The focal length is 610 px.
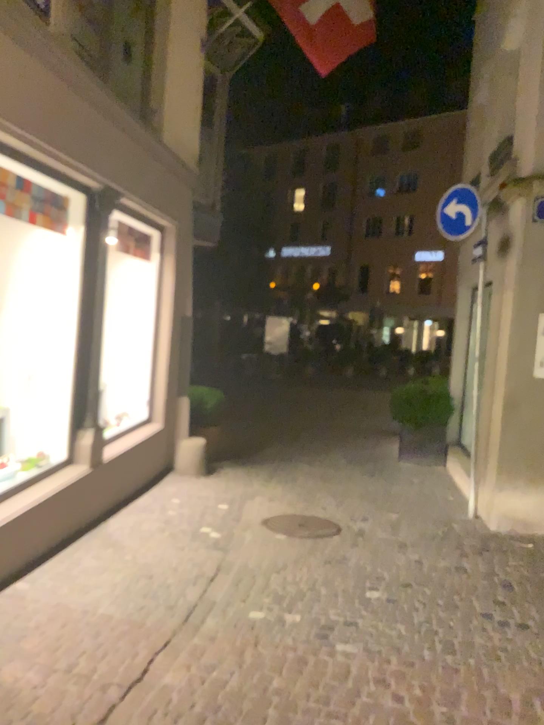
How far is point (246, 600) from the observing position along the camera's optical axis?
12.6ft

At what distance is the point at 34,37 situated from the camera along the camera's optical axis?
3.46 meters

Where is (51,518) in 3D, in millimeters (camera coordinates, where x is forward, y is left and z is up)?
(4395, 1576, -1174)

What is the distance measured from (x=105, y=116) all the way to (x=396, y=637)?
4.15 meters

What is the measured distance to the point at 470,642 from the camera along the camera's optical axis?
343cm

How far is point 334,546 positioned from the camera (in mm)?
4867

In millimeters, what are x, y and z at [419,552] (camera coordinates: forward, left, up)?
(4801, -1162, -1548)

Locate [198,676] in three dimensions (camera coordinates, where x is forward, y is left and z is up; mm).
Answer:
(2941, 348, -1546)

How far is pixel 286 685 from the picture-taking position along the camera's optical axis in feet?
9.53

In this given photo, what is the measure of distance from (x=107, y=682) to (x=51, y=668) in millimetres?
291

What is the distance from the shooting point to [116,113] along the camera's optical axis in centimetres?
499

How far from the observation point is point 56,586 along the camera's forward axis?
3.81m

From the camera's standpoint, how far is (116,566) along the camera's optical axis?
4250 millimetres

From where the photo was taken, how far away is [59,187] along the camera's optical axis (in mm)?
4312
